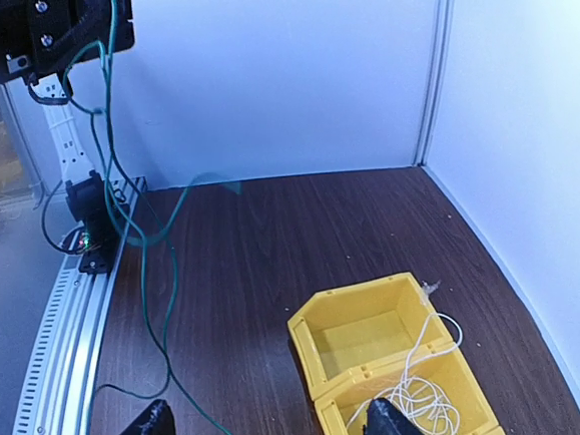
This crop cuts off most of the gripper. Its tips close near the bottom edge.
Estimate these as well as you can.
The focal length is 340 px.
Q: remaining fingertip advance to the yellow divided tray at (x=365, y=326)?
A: About 31.6 cm.
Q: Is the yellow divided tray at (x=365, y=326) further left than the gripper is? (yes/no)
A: No.
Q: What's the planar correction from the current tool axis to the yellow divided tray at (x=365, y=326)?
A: 14.3 cm right, then 21.8 cm down.
